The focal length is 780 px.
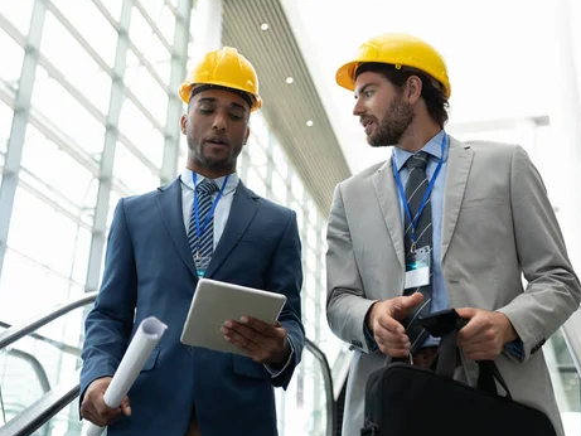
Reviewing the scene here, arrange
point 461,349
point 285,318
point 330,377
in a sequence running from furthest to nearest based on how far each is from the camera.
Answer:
point 330,377
point 285,318
point 461,349

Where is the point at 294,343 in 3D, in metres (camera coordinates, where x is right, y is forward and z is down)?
(0.01, 2.24, 0.36)

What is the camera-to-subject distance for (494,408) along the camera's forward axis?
1866 mm

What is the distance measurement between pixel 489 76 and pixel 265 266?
696 inches

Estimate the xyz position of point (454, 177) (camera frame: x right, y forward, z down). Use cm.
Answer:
(49, 236, -12)

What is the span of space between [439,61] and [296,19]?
1372cm

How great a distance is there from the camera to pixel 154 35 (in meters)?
14.1

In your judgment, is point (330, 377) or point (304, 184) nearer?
point (330, 377)

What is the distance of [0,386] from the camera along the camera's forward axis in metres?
4.50

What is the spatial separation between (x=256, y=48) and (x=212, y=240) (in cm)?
1485

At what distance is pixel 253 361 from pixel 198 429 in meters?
0.25

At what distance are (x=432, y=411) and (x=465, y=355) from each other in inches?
10.1

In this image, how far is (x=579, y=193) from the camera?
39.6 ft

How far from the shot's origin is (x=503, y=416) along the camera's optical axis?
73.7 inches

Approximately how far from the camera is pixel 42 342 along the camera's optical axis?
530 centimetres

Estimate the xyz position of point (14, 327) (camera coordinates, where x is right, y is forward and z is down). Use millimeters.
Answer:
(-1591, 4460, 629)

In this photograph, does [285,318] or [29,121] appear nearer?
[285,318]

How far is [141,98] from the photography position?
533 inches

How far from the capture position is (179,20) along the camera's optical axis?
49.4 feet

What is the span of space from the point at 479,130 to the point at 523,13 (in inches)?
205

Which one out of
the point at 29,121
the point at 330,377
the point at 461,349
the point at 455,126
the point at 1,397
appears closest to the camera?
the point at 461,349

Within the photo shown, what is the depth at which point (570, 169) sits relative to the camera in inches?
484
